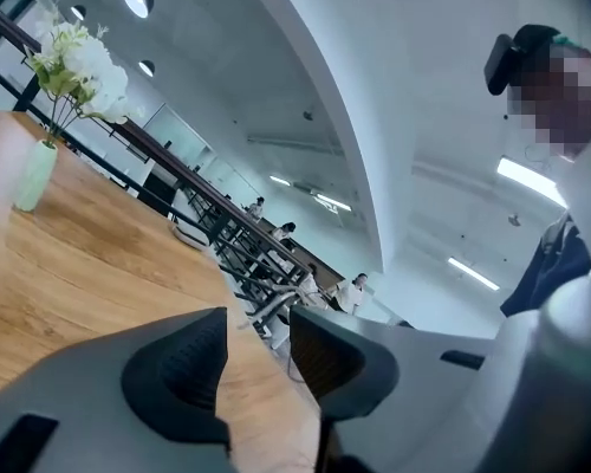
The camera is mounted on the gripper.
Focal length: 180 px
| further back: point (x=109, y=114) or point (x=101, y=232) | point (x=101, y=232) |
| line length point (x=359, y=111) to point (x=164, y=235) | 1.703m |
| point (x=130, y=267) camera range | 0.279m |
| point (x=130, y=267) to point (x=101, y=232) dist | 0.115m |
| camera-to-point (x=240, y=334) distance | 0.429m |
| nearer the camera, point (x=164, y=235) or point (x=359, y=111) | point (x=164, y=235) |
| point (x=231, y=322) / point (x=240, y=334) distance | 0.041m |
